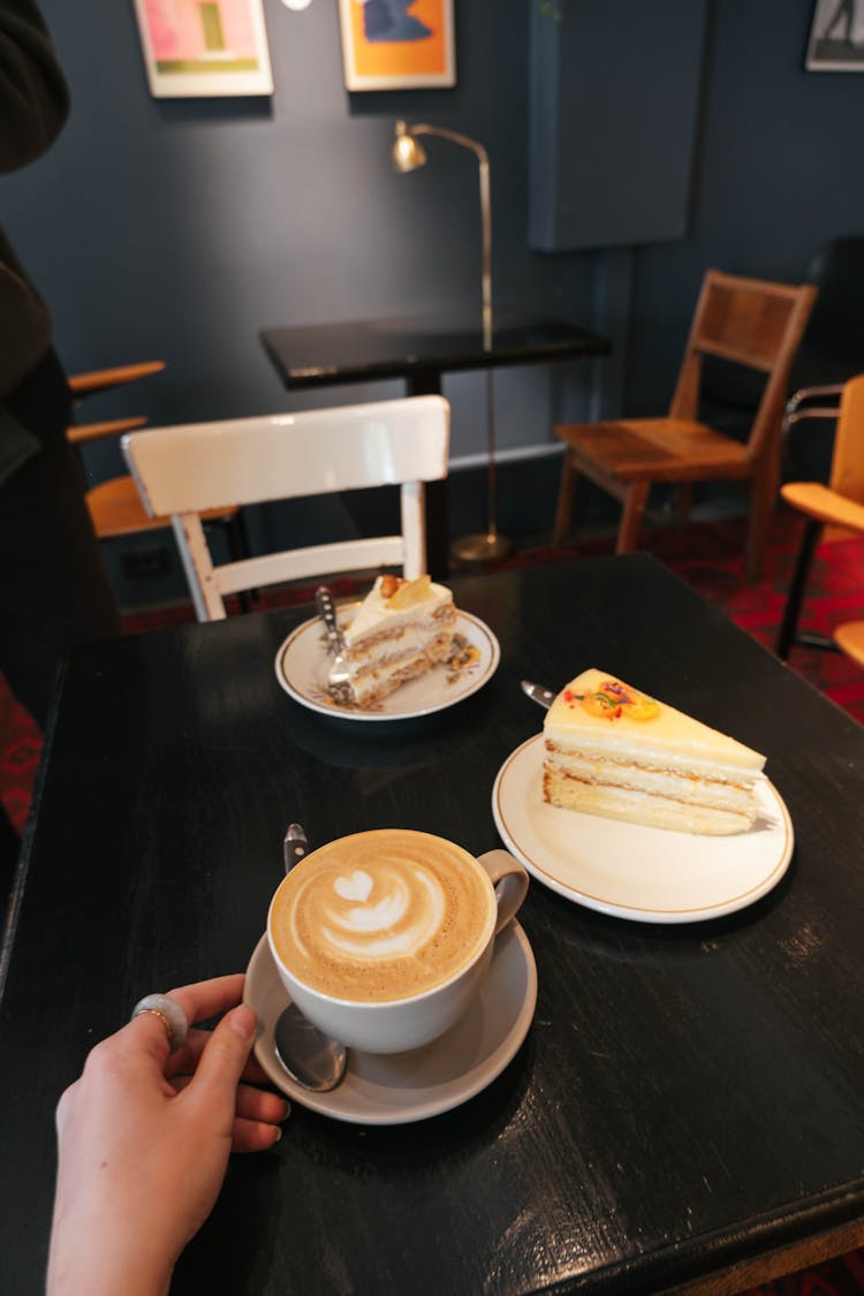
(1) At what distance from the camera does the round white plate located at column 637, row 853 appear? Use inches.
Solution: 24.5 in.
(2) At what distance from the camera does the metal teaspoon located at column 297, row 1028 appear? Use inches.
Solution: 19.7 in.
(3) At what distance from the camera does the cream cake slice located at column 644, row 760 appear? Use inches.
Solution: 25.4 in.
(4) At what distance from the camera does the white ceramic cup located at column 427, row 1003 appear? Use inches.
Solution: 17.5 in.
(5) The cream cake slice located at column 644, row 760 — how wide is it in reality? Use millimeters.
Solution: 82 mm.
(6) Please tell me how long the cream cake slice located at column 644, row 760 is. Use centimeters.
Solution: 15.3 cm.
